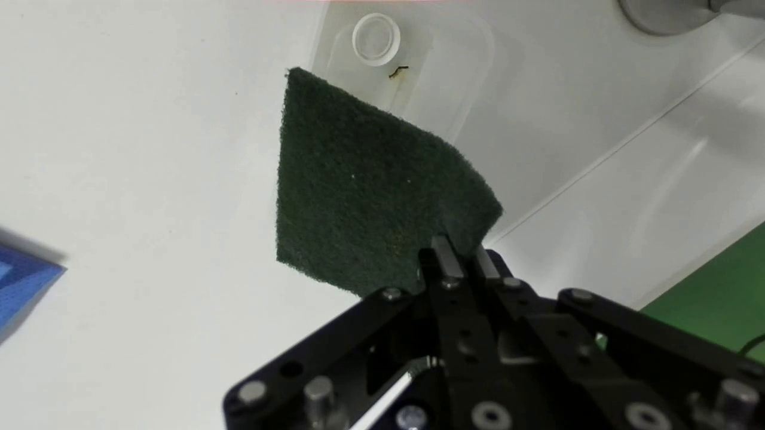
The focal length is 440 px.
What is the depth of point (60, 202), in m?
0.286
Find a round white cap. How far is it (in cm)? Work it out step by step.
Pixel: (376, 39)
Edge pixels: (352, 39), (400, 39)
Span in pixels = 400 − 352 = 48 px
Physical span ≈ 3.4 cm
Depth = focal length × physical span / span in pixels = 440 × 3.4 / 48 = 31.2 cm
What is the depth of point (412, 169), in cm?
16.6
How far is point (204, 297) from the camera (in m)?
0.382
